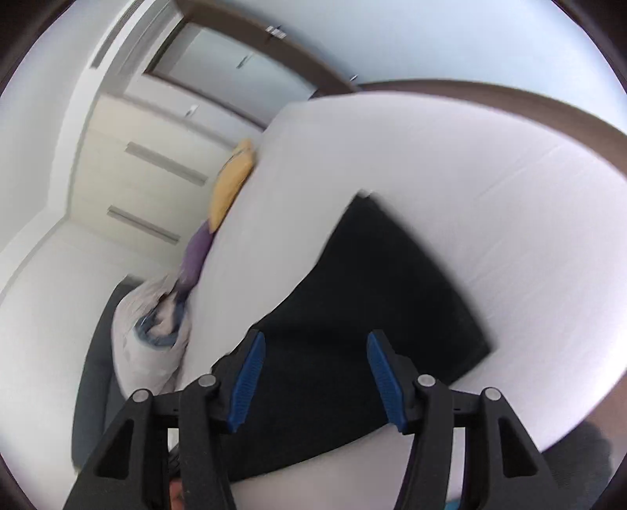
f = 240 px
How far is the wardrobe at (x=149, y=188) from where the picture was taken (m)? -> 2.256 m.
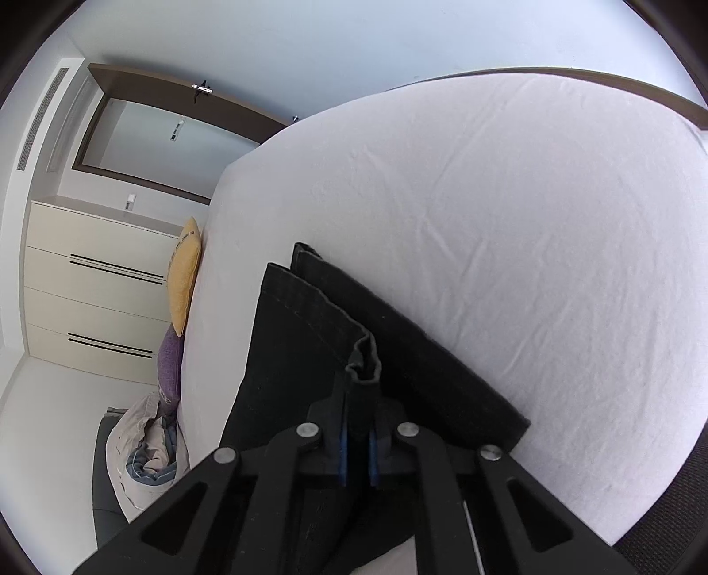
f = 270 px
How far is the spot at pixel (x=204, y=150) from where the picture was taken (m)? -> 2.785 m.
